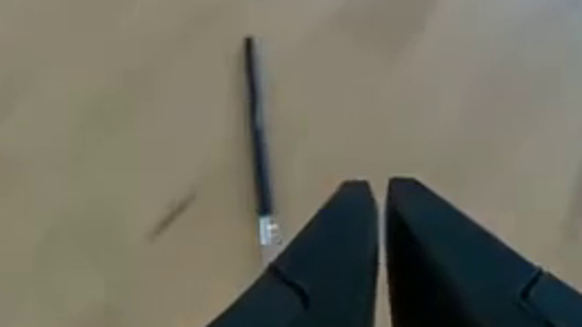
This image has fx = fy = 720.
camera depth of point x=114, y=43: 352 mm.
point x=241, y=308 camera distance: 67 mm.
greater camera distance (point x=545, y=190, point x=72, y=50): Point x=72, y=50.
